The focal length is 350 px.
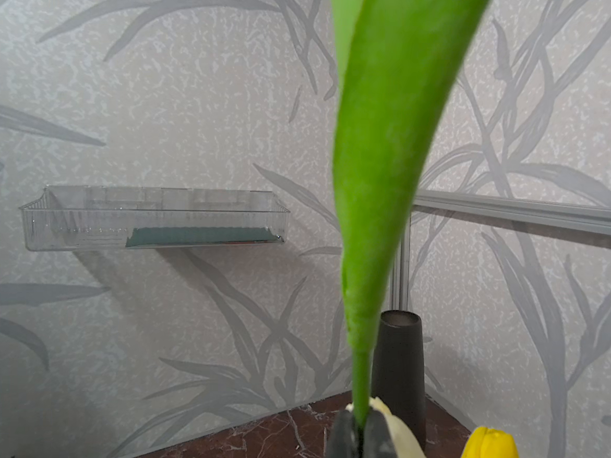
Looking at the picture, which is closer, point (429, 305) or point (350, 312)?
point (350, 312)

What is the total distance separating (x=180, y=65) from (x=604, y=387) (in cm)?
80.1

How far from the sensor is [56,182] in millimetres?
611

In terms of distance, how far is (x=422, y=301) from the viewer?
0.779 m

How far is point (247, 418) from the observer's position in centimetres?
76.6

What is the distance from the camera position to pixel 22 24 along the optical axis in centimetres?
57.0

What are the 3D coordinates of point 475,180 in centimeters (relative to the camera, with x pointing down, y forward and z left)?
(-8.5, 61.7, -31.7)

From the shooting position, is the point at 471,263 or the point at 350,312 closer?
the point at 350,312

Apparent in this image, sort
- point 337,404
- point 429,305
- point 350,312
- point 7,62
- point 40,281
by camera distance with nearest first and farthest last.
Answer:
1. point 350,312
2. point 7,62
3. point 40,281
4. point 337,404
5. point 429,305

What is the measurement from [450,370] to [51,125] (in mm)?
817

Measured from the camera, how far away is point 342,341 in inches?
32.34

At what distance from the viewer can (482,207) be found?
1.859ft

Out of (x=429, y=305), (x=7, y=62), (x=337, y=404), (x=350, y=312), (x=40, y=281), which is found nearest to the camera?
(x=350, y=312)

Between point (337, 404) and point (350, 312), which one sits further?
point (337, 404)

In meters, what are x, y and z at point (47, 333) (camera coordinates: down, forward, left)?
(0.157, 0.637, 0.409)

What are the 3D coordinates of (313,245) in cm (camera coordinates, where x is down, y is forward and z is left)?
(3.4, 76.8, -2.1)

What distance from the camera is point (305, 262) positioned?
2.519ft

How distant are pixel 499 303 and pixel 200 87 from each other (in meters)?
0.639

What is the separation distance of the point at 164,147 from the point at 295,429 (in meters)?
0.523

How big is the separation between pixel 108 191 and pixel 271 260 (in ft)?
0.981

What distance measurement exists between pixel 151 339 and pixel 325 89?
55.7 cm

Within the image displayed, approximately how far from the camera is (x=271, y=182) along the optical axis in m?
0.720

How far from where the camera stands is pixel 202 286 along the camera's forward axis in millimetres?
706
